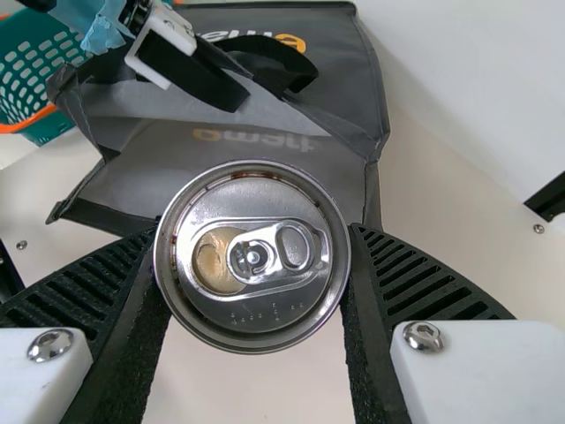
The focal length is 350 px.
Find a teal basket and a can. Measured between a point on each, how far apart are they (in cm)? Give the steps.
Teal basket: at (36, 44), depth ≈ 61.8 cm
Can: at (252, 249), depth ≈ 9.6 cm
Offset in the image plane ≈ 53.5 cm
Depth offset = 61.8 − 9.6 = 52.2 cm
Total distance = √(offset in the image plane² + depth offset²) = √(53.5² + 52.2²) = 74.7 cm
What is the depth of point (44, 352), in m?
0.061
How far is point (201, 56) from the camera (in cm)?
26.2
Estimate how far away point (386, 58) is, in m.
0.521
